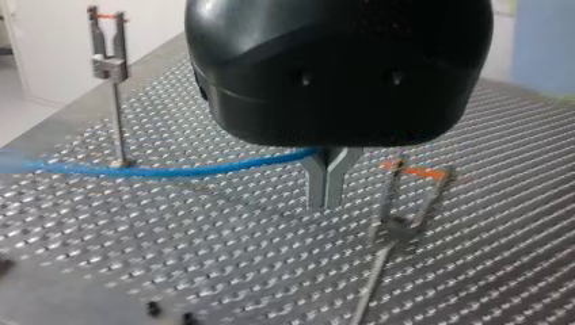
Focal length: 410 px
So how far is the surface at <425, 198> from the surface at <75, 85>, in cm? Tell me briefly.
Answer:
~160.3 centimetres
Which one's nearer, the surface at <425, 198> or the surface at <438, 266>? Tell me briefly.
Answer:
The surface at <438, 266> is nearer the lens.
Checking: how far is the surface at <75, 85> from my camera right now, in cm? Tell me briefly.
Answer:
Approximately 165.6 centimetres.
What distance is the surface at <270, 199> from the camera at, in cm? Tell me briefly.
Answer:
Roughly 44.7 centimetres.
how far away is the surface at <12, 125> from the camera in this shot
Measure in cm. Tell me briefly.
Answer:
Its depth is about 162.2 centimetres.
